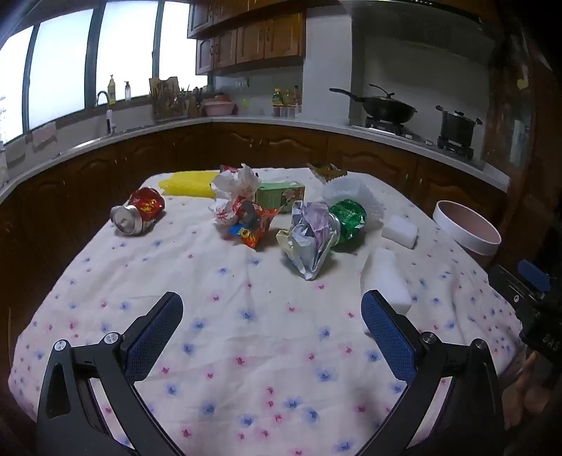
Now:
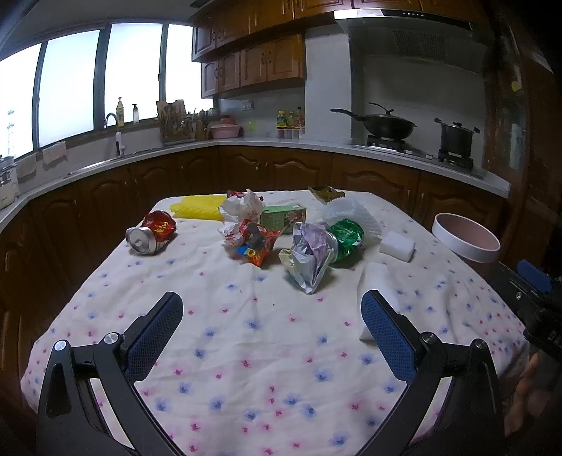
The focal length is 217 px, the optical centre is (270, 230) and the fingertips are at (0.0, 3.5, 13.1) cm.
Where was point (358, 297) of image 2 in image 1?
[362, 286]
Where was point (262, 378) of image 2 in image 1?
[258, 378]
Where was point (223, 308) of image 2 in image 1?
[214, 296]
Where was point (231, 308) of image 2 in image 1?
[222, 295]
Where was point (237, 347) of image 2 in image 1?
[229, 341]
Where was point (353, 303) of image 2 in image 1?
[357, 292]
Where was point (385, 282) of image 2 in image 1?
[393, 269]
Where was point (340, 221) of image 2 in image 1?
[341, 201]
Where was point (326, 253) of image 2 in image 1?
[328, 235]
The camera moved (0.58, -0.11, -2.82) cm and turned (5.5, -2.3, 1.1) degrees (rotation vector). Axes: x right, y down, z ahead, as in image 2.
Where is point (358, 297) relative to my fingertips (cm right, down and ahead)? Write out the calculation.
Same point in image 1: (362, 286)
Lens distortion: small
Without the rotation = (362, 286) rotated by (-5.5, 2.3, -1.1) degrees = (377, 308)
Parallax in x = 377 − 358 = 19 px
Pixels from centre = 377 − 270 = 107 px
Depth = (focal length × move right − pixels from centre × move ahead) / parallax = (217 × 0.58 − 107 × (-2.82)) / 19 = (125.86 − (-301.74)) / 19 = 427.6 / 19 = 22.5 cm
Right of the camera ≈ 10.0 cm
Down from the camera ≈ 7.6 cm
Offset = (right, down, depth) − fingertips = (10.0, 7.6, 22.5) − (0.0, 3.5, 13.1) = (10.0, 4.1, 9.4) cm
Between the fingers? no
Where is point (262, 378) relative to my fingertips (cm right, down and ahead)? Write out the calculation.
Same point in image 1: (258, 378)
Lens distortion: large, but it has little effect on this depth
Without the rotation = (258, 378) rotated by (-5.5, 2.3, -1.1) degrees = (269, 411)
Parallax in y = 411 − 378 = 33 px
Pixels from centre = 411 − 230 = 181 px
Depth = (focal length × move down − pixels from centre × move ahead) / parallax = (217 × (-0.11) − 181 × (-2.82)) / 33 = (-23.87 − (-510.42)) / 33 = 486.55 / 33 = 14.7 cm
Right of the camera ≈ -0.6 cm
Down from the camera ≈ 12.0 cm
Offset = (right, down, depth) − fingertips = (-0.6, 12.0, 14.7) − (0.0, 3.5, 13.1) = (-0.6, 8.5, 1.6) cm
Between the fingers? no
